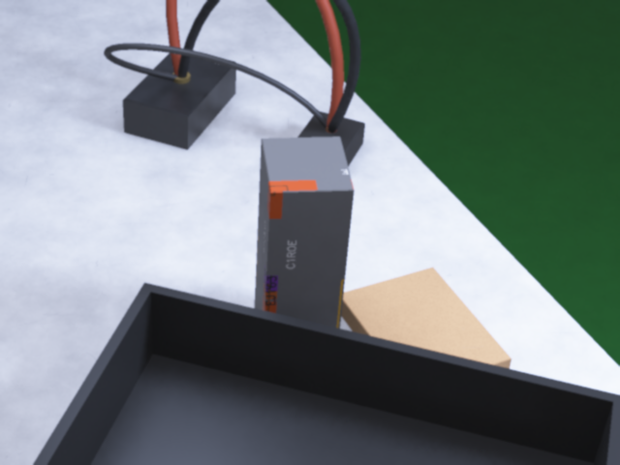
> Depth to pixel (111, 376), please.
36.1 in
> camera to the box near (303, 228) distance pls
36.4 in
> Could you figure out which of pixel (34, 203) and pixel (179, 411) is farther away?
Pixel (34, 203)
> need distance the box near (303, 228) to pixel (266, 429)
6.7 in
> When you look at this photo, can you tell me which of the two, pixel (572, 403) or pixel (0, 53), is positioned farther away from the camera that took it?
Pixel (0, 53)
